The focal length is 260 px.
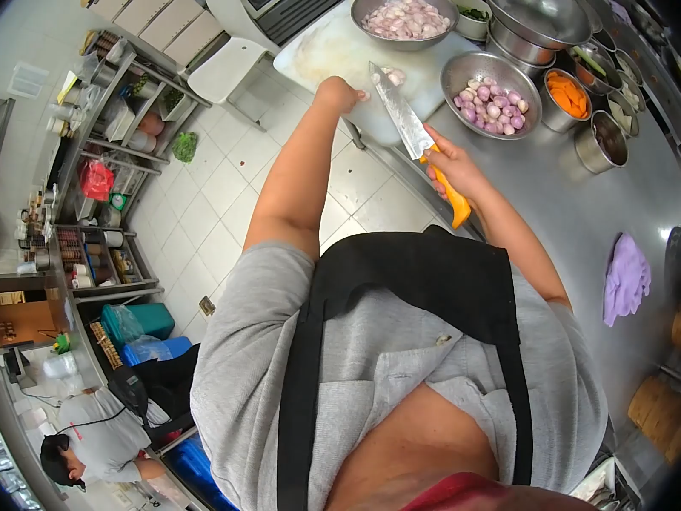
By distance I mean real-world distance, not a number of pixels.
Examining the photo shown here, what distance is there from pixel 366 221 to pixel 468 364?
118.1 centimetres

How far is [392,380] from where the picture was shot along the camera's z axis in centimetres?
14.4

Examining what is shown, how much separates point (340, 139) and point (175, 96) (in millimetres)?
1355

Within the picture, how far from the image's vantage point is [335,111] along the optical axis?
362mm

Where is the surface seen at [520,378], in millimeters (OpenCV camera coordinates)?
(134, 92, 147)

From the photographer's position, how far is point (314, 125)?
335 mm

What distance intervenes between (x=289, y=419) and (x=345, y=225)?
48.85 inches

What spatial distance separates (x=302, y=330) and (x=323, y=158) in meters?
0.249

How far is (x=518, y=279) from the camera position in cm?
21.6

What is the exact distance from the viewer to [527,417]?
123mm

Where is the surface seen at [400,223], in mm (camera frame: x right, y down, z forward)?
(295, -158, 1273)

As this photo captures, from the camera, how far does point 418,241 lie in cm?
26.9

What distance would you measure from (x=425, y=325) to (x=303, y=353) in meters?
0.096

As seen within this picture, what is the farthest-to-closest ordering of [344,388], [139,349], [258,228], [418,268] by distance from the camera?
[139,349], [258,228], [418,268], [344,388]

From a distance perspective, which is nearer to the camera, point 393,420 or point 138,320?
point 393,420

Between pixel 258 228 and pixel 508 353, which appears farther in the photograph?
pixel 258 228

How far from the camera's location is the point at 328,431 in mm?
126

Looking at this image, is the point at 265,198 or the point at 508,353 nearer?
the point at 508,353

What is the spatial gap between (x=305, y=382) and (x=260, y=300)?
81 mm

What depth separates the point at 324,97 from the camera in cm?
36.2

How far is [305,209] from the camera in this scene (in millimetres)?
335

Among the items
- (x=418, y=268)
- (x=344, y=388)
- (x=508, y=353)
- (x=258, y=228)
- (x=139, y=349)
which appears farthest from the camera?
(x=139, y=349)

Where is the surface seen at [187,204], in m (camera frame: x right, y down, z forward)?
(-1.080, -0.359, 1.616)
